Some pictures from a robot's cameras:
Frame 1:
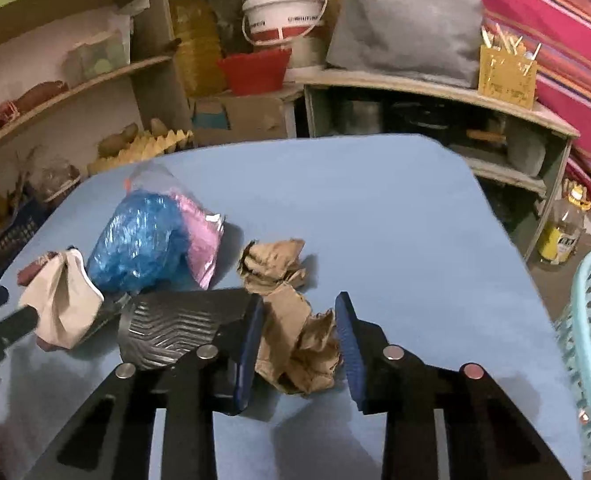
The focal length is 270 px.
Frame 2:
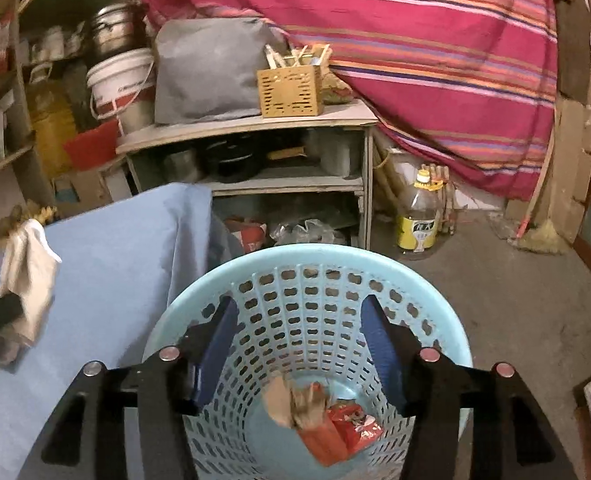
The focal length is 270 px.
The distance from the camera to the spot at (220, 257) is 442 millimeters.
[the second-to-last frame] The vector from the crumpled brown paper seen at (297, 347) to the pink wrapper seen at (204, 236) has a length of 135 millimeters.
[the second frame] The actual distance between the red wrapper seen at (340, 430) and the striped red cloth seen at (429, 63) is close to 1094 millimeters.
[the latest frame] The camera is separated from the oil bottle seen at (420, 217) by 914 millimeters.
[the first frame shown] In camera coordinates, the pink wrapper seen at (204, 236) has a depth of 219 millimeters.
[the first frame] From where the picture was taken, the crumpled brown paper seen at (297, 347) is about 121 millimeters away.
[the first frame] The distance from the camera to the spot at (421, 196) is 282 millimeters.
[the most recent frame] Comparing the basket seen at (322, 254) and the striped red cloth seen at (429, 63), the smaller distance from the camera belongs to the basket.
